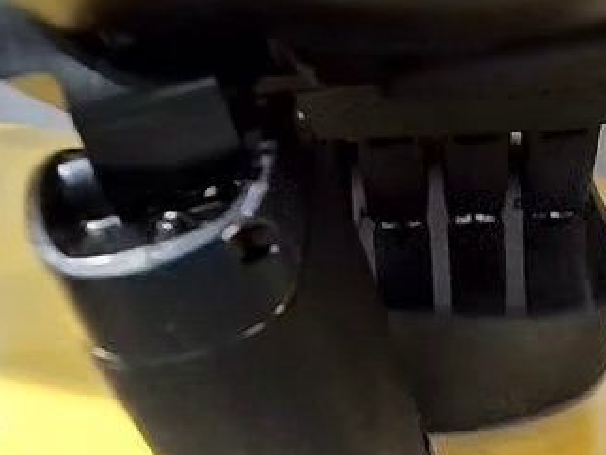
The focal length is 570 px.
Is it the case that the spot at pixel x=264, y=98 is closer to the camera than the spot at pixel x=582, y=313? yes
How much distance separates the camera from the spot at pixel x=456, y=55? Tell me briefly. Approximately 5.6cm.
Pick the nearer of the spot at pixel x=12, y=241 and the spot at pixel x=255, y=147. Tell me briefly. Closer: the spot at pixel x=255, y=147
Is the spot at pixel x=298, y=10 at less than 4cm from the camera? no
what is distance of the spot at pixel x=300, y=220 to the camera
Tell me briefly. About 6.4cm.
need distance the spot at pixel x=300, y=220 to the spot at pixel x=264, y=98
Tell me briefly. approx 1.4cm
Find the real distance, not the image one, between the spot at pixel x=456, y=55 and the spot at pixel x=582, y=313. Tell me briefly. My estimate is 6.7cm.
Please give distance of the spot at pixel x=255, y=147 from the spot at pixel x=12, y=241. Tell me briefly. It's about 30.5cm.
